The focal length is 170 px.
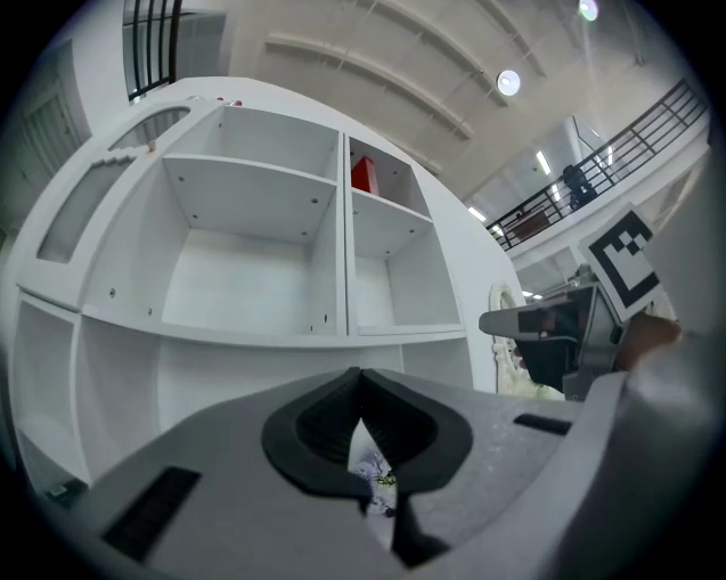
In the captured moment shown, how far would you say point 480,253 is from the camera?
121.2cm

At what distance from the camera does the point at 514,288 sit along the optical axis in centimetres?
143.1

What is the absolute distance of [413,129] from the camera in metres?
3.406

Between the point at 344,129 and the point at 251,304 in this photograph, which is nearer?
the point at 251,304

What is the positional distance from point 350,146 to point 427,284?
0.526 m

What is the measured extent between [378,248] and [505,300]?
3.927 ft

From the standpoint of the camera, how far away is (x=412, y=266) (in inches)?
20.68

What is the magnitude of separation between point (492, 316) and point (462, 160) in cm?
605.3

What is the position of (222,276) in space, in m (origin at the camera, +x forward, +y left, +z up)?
(0.386, 0.373, 0.035)

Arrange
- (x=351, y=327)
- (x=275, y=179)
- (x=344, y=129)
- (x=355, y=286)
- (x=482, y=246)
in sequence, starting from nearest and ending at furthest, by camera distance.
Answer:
(x=351, y=327)
(x=355, y=286)
(x=275, y=179)
(x=344, y=129)
(x=482, y=246)

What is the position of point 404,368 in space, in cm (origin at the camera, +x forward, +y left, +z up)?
(53.0, -13.4, -25.8)

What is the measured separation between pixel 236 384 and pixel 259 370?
0.215 feet

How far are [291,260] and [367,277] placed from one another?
0.835ft

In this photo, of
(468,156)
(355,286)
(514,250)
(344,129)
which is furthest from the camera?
(468,156)

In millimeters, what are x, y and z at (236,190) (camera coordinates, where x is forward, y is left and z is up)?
(303, 283, 221)

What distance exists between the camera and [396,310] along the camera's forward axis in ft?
1.889

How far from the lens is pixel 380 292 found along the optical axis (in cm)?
59.2

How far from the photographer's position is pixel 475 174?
3.723m

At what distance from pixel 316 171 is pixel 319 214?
325mm

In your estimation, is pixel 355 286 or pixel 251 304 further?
pixel 251 304

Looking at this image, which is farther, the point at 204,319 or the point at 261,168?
the point at 204,319

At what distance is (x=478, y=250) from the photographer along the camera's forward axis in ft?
3.989

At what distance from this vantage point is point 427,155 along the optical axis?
4.100 metres
